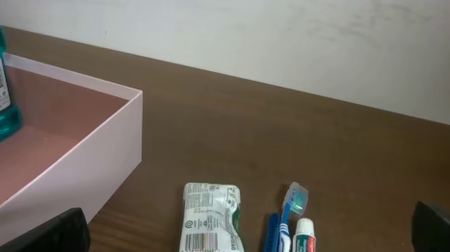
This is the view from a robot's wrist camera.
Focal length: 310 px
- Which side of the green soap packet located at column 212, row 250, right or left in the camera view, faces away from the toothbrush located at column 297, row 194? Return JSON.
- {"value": "left"}
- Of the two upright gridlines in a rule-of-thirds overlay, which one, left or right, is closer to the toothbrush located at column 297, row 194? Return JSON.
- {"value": "right"}
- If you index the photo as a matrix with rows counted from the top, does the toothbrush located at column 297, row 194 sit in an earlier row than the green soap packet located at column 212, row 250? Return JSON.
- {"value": "yes"}
